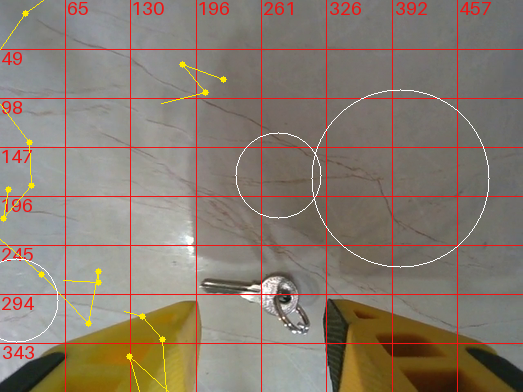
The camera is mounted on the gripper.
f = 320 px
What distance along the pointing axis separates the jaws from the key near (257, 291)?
19 millimeters
